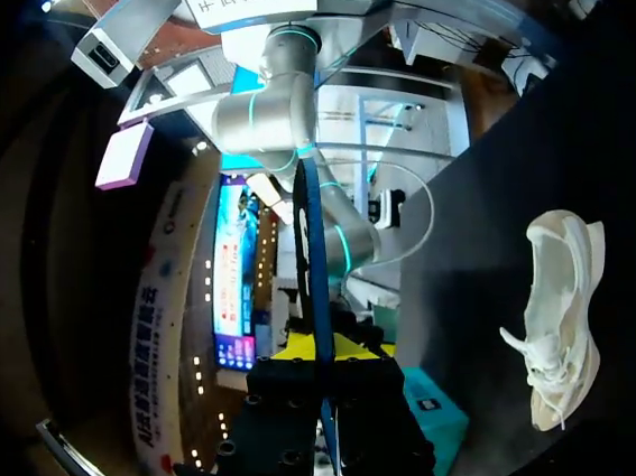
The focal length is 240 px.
direct distance the point at column 139, row 148–the point at column 432, row 120 (metres): 2.91
which nearer the point at column 155, row 222 vs the point at column 414, row 196: point at column 414, row 196
the point at column 174, row 364 depth from viewpoint (metres): 4.10
est. distance the point at column 293, row 81 to the point at column 155, row 222 (metres): 5.91
the point at column 495, row 201 z-depth (metres): 0.38
range to the point at column 139, row 148 (metres): 1.65
sensor-to-point at column 432, row 120 distance (metres): 2.04
